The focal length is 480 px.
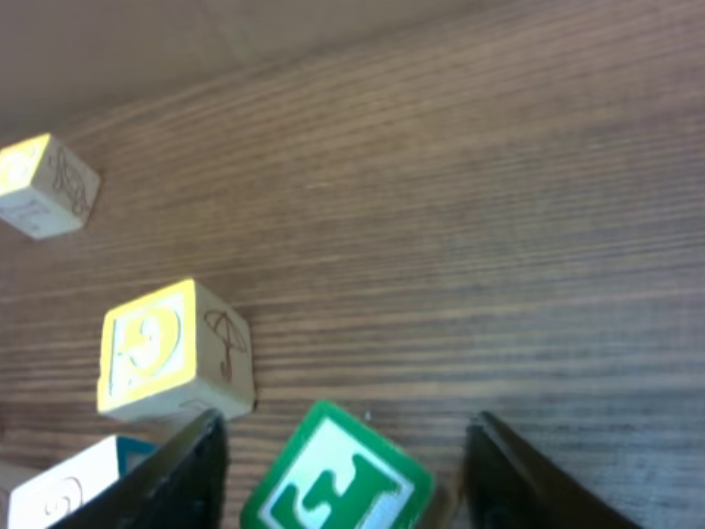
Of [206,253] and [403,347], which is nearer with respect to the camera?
[403,347]

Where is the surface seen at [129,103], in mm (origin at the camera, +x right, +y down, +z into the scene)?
(-120, -87, 254)

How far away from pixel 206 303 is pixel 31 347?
0.334 ft

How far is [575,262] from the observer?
12.9 cm

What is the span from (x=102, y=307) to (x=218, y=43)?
134 millimetres

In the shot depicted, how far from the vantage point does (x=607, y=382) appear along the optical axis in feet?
0.37

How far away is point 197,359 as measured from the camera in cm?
11.7

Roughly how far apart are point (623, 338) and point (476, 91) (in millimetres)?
101

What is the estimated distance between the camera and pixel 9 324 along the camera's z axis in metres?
0.19

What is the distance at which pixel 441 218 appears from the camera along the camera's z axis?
0.15 metres

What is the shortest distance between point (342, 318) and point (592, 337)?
67 mm

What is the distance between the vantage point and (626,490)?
0.10m

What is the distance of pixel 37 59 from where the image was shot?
24.6cm

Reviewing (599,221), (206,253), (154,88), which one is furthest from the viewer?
(154,88)

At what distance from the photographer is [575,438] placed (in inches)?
4.28

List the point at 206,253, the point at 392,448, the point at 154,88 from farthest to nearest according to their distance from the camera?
the point at 154,88 > the point at 206,253 > the point at 392,448

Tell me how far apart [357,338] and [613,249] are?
0.07 m

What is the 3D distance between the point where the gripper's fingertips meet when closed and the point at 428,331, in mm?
47

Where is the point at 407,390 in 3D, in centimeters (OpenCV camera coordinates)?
(1.5, 3.3, 12.7)

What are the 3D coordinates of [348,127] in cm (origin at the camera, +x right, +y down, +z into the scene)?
(-0.2, -5.4, 18.6)

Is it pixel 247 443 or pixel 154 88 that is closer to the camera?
pixel 247 443

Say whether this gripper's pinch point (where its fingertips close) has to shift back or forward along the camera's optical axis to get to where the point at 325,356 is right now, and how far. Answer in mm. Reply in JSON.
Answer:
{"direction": "forward", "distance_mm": 45}

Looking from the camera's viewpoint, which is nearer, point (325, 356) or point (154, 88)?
point (325, 356)

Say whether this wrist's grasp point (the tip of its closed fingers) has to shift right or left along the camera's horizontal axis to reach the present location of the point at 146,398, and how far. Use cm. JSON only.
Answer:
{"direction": "left", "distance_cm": 4.9}

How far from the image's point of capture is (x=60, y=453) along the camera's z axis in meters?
0.15

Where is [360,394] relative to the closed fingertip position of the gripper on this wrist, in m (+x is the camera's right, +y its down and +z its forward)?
(0.004, 0.001, 0.035)

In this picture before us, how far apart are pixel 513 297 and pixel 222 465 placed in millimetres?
84
